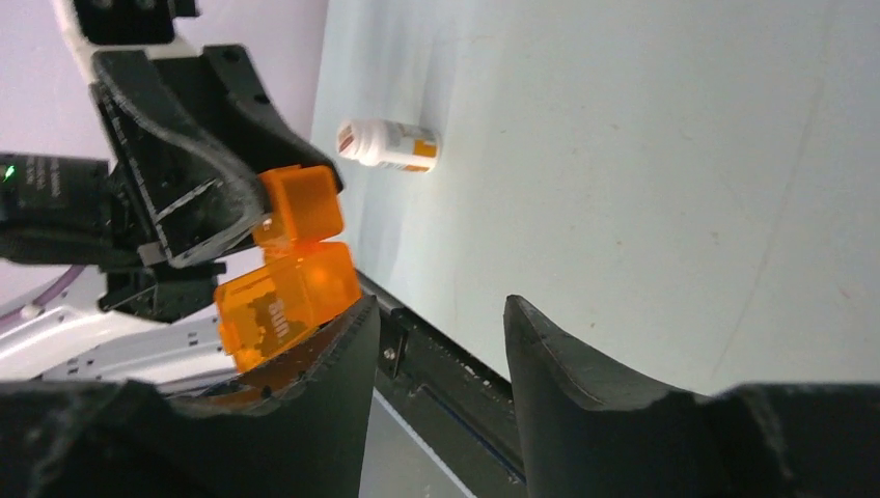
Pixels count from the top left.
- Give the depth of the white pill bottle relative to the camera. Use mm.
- 450 millimeters.
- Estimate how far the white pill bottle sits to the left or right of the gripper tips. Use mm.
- Left: 57 millimeters.
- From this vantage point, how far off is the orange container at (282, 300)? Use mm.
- 162 millimeters.
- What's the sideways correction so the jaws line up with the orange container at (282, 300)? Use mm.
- Left: 58 millimeters.
